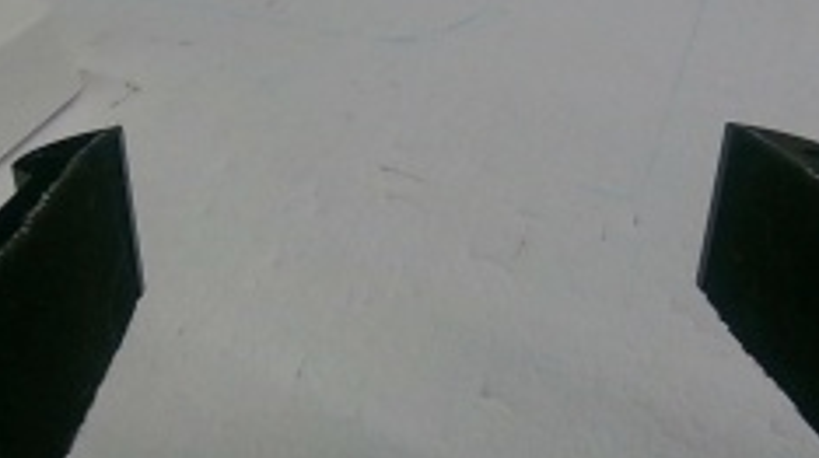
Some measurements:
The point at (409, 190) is 0in above the table.
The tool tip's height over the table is 2in.
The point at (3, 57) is 1in above the table.
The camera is 5in above the table.
